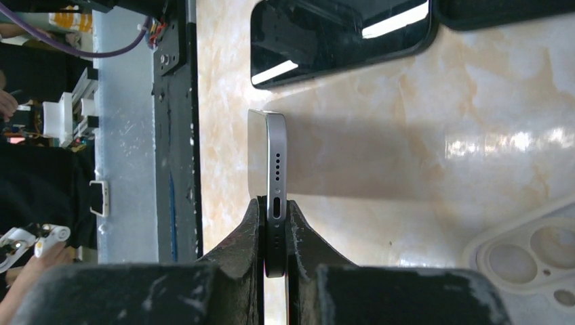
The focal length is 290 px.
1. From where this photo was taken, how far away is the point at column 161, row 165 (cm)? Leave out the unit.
41.2
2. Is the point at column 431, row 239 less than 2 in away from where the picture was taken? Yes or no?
No.
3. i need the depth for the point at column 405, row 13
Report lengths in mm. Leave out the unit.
150
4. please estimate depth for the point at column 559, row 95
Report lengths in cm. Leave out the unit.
11.3
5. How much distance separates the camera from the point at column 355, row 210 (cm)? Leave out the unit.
18.3
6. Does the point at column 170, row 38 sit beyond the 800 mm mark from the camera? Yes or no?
No.
